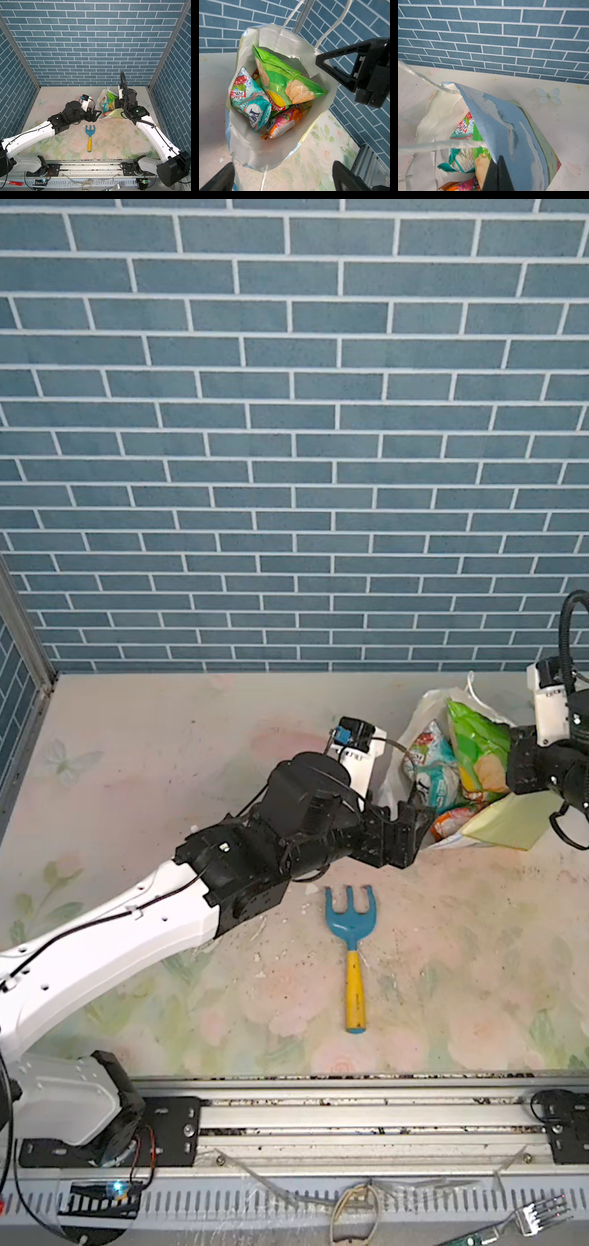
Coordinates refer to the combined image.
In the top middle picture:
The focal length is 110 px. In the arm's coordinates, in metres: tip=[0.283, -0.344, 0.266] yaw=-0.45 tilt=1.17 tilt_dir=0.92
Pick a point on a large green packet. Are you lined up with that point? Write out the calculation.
Large green packet: pixel (283, 77)
Where the gripper would land if it went straight down: (238, 184)
Error right in the image: about 0.013 m
Error up in the image: about 0.141 m
Image right, in the arm's axes = (cos(yaw), sin(yaw)) = (cos(-0.45), sin(-0.45)) = (0.900, -0.435)
Image up, in the arm's axes = (-sin(yaw), cos(yaw)) = (0.435, 0.900)
Move = error right * image right + error up * image up = 0.013 * (0.900, -0.435) + 0.141 * (0.435, 0.900) = (0.073, 0.121) m
Goal = tip + move = (0.283, -0.344) + (0.073, 0.121) = (0.356, -0.223) m
Distance to move = sqrt(0.073^2 + 0.121^2) = 0.141 m
Lined up (within 0.02 m)? 0.141 >= 0.02, so no
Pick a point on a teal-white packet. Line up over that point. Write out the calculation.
Teal-white packet: pixel (249, 99)
Where the gripper would land if it went straight down: (238, 184)
Error right in the image: about -0.032 m (measured parallel to the ground, though from here the point appears right of the landing spot)
Error up in the image: about 0.115 m
Image right, in the arm's axes = (cos(yaw), sin(yaw)) = (cos(-0.45), sin(-0.45)) = (0.900, -0.435)
Image up, in the arm's axes = (-sin(yaw), cos(yaw)) = (0.435, 0.900)
Move = error right * image right + error up * image up = -0.032 * (0.900, -0.435) + 0.115 * (0.435, 0.900) = (0.021, 0.117) m
Goal = tip + move = (0.283, -0.344) + (0.021, 0.117) = (0.304, -0.227) m
Distance to move = sqrt(0.021^2 + 0.117^2) = 0.119 m
Lined up before the move (within 0.02 m)? 0.119 >= 0.02, so no
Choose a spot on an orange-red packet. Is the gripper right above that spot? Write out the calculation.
Orange-red packet: pixel (283, 123)
Where the gripper would land if it went straight down: (238, 184)
Error right in the image: about 0.038 m
Error up in the image: about 0.082 m
Image right, in the arm's axes = (cos(yaw), sin(yaw)) = (cos(-0.45), sin(-0.45)) = (0.900, -0.435)
Image up, in the arm's axes = (-sin(yaw), cos(yaw)) = (0.435, 0.900)
Move = error right * image right + error up * image up = 0.038 * (0.900, -0.435) + 0.082 * (0.435, 0.900) = (0.070, 0.057) m
Goal = tip + move = (0.283, -0.344) + (0.070, 0.057) = (0.353, -0.287) m
Distance to move = sqrt(0.070^2 + 0.057^2) = 0.090 m
Lined up (within 0.02 m)? 0.090 >= 0.02, so no
